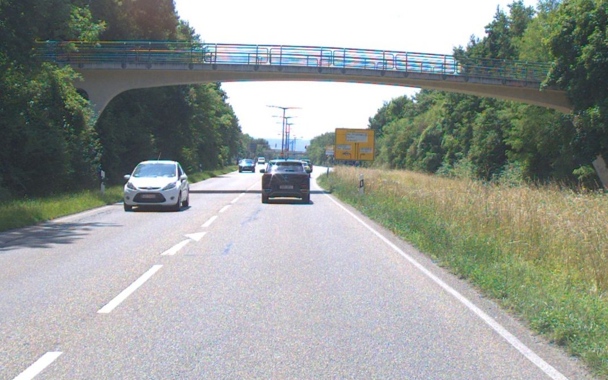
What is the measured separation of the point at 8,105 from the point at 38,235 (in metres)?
15.4

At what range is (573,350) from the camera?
24.7 feet

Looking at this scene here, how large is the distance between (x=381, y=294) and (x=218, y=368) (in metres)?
3.95

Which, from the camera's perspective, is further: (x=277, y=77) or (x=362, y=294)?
(x=277, y=77)

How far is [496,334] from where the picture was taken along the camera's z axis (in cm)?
838

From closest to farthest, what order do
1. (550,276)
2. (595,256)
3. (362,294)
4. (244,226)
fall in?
(362,294) < (595,256) < (550,276) < (244,226)

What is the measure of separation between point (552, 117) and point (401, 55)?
13.8 meters

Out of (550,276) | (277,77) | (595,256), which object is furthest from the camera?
(277,77)

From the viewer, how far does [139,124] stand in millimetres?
67302

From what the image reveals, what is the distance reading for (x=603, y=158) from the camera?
165 ft

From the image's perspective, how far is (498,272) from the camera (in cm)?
1233

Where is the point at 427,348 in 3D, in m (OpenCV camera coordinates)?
(1.04, 1.27, 7.74)

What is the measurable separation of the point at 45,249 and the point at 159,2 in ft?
151

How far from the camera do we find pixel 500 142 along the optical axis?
7561cm

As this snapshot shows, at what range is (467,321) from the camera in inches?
352

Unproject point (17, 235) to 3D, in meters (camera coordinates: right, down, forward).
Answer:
(-5.72, 0.87, 18.32)

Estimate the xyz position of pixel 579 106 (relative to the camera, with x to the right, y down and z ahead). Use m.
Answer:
(13.63, -3.93, 44.98)

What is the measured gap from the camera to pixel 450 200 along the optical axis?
21469mm

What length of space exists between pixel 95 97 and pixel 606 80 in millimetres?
24614

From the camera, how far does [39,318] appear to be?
29.6 feet

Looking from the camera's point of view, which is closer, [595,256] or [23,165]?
[595,256]

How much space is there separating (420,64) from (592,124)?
9592 mm

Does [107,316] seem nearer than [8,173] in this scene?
Yes
